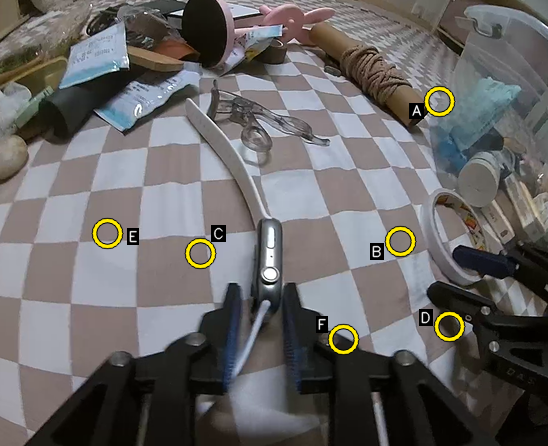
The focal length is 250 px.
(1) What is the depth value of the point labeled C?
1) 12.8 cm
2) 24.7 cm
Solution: 1) 12.8 cm
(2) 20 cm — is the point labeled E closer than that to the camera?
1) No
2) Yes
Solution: 2) Yes
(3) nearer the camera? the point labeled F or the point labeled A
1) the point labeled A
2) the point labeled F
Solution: 2) the point labeled F
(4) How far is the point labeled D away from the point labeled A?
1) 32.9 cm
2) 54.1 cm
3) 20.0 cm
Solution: 1) 32.9 cm
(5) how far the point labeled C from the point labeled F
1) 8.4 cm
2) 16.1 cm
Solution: 1) 8.4 cm
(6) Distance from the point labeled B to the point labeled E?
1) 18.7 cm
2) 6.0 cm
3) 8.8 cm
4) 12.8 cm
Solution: 1) 18.7 cm
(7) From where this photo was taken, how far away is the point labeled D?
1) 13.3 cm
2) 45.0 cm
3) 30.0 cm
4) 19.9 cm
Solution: 1) 13.3 cm
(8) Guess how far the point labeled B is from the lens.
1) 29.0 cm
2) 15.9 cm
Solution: 2) 15.9 cm
